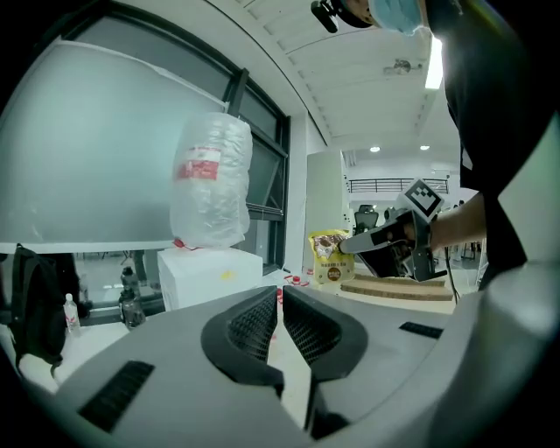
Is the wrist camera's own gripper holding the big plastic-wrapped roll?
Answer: No, the roll is standing on a white box off to the left.
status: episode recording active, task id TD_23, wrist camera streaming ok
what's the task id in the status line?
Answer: TD_23
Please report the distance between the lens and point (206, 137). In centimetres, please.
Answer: 32.8
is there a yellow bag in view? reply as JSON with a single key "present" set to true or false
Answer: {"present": true}
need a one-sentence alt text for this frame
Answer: Fisheye view over a dark two-finger gripper in a bright indoor space, with a person on the right using a handheld gripper at a yellow bag.
